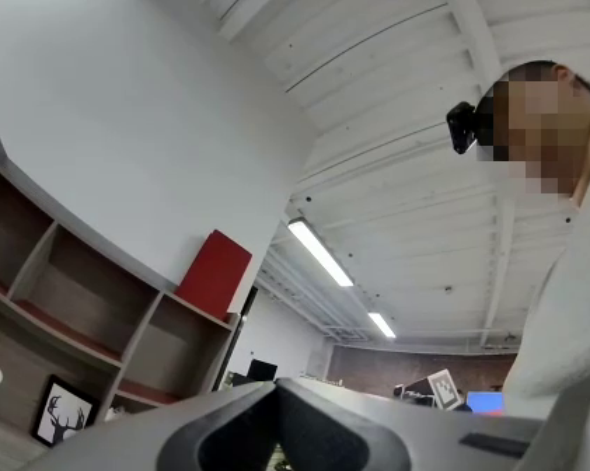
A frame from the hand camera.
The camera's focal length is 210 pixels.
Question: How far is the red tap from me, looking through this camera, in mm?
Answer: not found

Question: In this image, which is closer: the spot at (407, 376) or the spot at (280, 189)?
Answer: the spot at (280, 189)

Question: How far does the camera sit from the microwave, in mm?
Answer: not found

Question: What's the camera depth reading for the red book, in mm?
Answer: 631 millimetres

